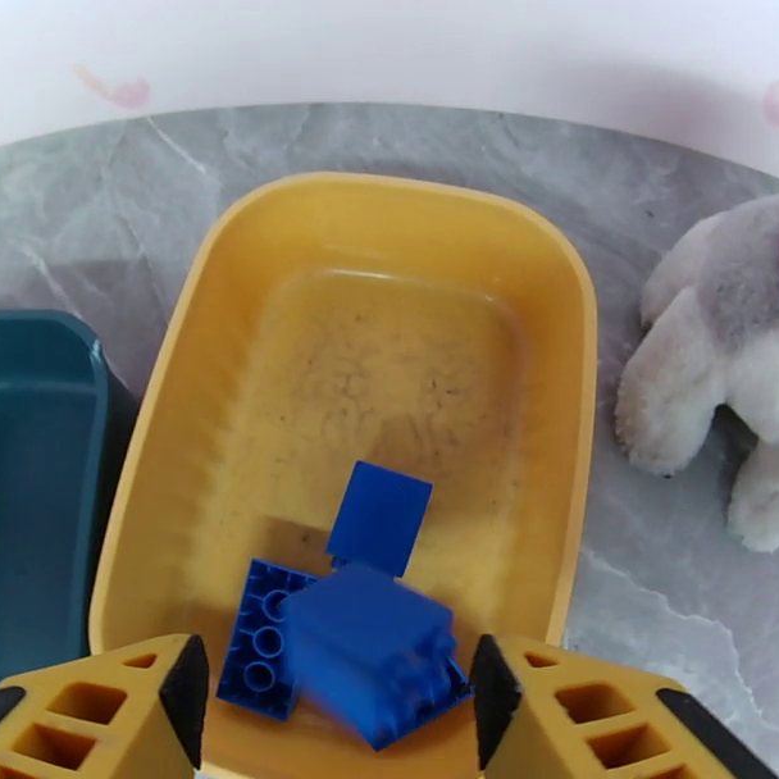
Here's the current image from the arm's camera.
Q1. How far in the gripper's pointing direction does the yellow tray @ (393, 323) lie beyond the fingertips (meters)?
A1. The yellow tray @ (393, 323) lies ahead of the gripper tips, along the gripper axis, by 0.19 m.

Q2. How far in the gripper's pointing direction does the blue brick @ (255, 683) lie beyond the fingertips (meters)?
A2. The blue brick @ (255, 683) lies ahead of the gripper tips, along the gripper axis, by 0.06 m.

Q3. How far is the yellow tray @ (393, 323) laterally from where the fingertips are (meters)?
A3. To line the gripper up with the yellow tray @ (393, 323), it needs to move 0.03 m right.

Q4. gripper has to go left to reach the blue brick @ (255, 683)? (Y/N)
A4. Y

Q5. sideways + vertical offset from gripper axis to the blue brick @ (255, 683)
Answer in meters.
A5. Aligning the claw with the blue brick @ (255, 683) in the gripper's frame takes 0.03 m left and 0.11 m down.

